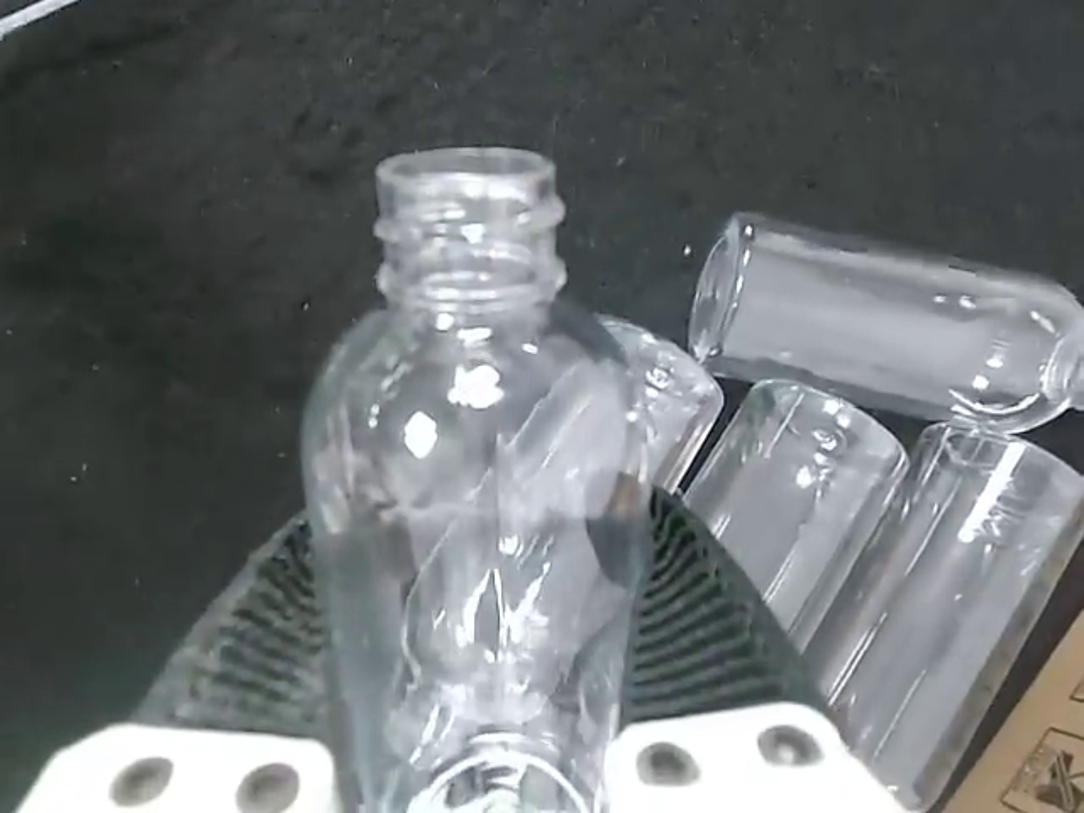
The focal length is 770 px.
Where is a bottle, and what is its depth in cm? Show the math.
Location: (905, 331)
Edges: (877, 407), (909, 251)
Apparent size = √((909 - 877)² + (407 - 251)²) = 159 px
Physical size ≈ 4.0 cm
Distance = focal length × physical size / apparent size = 770 × 4.0 / 159 = 19.4 cm
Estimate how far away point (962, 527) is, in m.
0.194
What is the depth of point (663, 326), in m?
0.215
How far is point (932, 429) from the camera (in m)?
0.203
